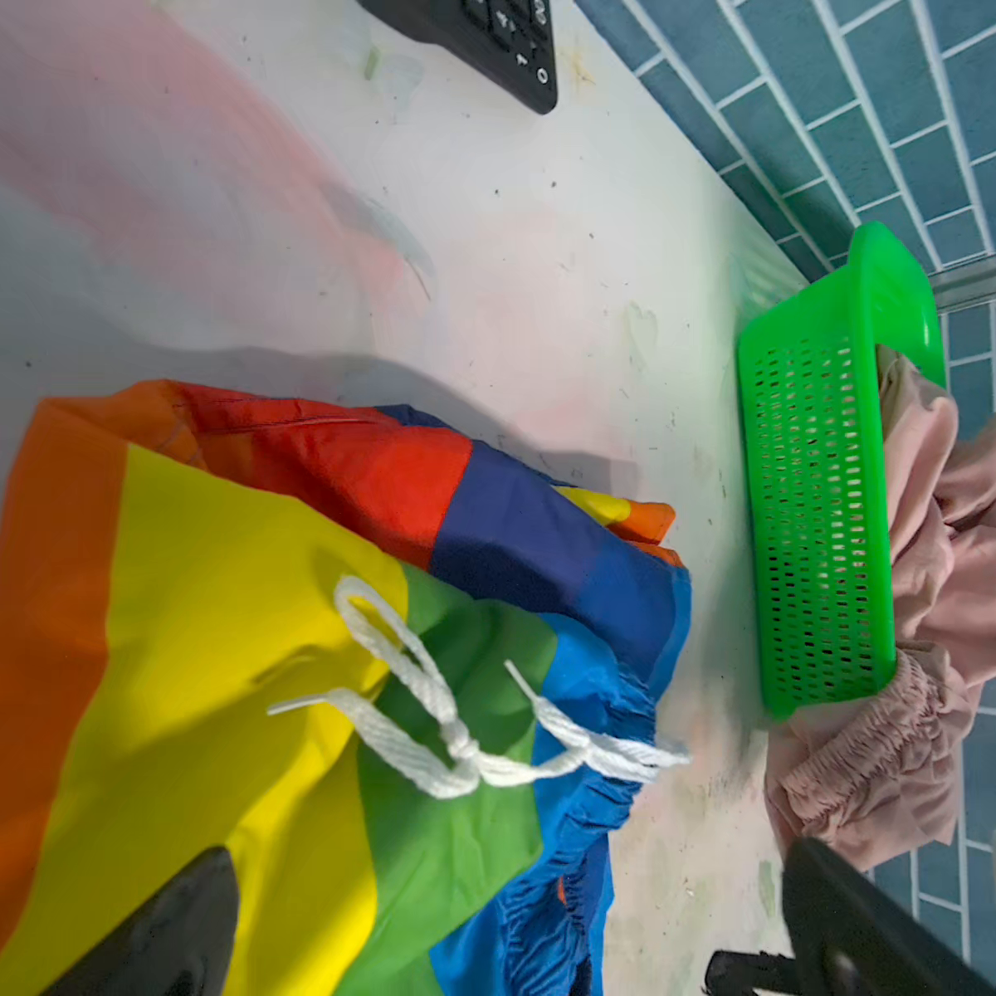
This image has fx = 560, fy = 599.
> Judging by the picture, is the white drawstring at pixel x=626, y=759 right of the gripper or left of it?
Right
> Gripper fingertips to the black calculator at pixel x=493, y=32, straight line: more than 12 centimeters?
Yes
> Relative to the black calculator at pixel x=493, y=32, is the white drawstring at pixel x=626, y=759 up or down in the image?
Down
